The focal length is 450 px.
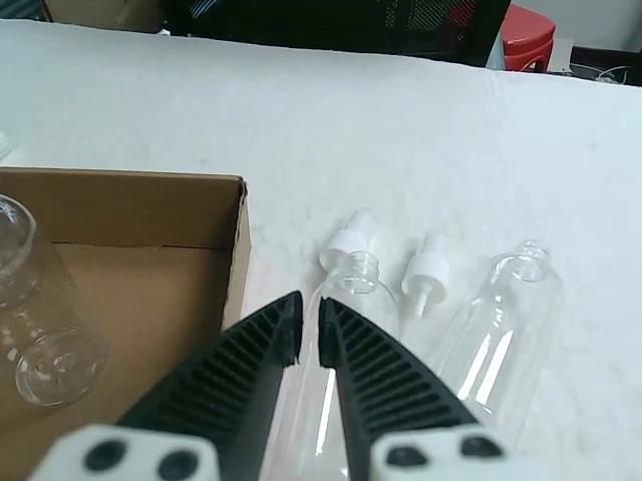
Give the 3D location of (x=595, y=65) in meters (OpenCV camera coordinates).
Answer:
(1.135, -0.748, 1.933)

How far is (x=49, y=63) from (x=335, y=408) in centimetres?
43.4

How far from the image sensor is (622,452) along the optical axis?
0.707 feet

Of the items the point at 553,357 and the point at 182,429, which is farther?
the point at 553,357

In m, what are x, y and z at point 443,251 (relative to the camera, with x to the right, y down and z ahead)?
(0.073, 0.006, 0.288)

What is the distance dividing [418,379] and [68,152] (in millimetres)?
349

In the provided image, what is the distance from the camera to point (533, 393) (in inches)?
9.20

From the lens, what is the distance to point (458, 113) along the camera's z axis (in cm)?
41.1

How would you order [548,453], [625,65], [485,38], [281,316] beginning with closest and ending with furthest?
1. [281,316]
2. [548,453]
3. [485,38]
4. [625,65]

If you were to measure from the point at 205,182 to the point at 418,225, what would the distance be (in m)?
0.149

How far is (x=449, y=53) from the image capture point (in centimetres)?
66.1

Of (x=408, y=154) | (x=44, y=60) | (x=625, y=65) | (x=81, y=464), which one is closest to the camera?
(x=81, y=464)

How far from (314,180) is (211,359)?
245 millimetres

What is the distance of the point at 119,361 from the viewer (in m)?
0.234

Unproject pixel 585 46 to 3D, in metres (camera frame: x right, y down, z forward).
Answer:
(1.080, -0.820, 1.911)

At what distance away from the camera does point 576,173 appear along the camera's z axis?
1.181 ft

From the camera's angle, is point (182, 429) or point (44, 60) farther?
point (44, 60)

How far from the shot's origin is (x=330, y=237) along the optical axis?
30.0 centimetres

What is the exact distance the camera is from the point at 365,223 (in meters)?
0.300

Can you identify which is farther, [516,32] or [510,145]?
[516,32]

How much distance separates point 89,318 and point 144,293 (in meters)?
0.031

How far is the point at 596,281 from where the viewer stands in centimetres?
28.7
